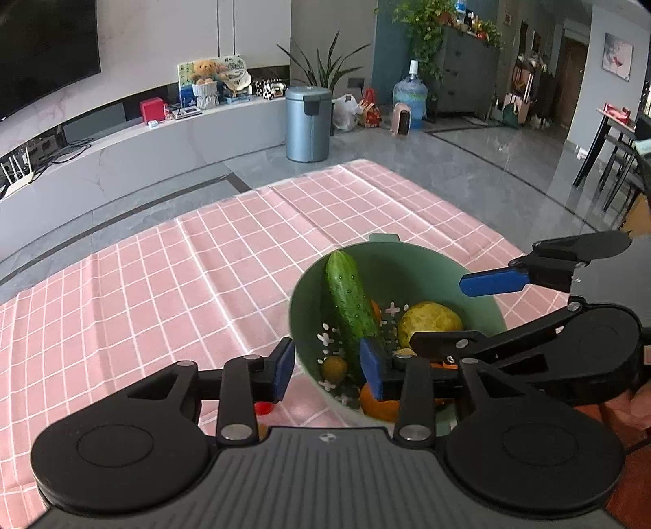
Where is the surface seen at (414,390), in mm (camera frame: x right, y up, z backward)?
(26, -36, -83)

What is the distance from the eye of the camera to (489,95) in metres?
2.66

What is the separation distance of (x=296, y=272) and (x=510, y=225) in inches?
51.58

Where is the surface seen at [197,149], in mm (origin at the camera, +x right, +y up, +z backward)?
(-716, 672, -1473)

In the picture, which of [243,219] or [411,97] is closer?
[243,219]

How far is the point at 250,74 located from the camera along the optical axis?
158.9cm

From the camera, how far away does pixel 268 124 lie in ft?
5.38

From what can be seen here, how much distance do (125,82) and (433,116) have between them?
243.8cm

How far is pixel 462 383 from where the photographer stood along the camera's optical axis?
0.09 metres

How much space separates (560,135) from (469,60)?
263.2cm

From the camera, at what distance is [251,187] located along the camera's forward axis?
4.613 feet

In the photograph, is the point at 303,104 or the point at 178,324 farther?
the point at 303,104

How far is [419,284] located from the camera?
1.096ft

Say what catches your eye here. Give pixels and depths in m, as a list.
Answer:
- green colander bowl [434,274]: 0.320 m
- tablecloth [183,277]: 0.385 m
- grey bin [307,124]: 1.450 m
- cucumber [350,297]: 0.277 m
- yellow-green fruit [429,322]: 0.272 m

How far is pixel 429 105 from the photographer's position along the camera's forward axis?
231.2 cm

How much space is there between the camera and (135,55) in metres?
1.07

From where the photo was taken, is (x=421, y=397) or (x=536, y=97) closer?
(x=421, y=397)

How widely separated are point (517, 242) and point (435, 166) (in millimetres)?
740
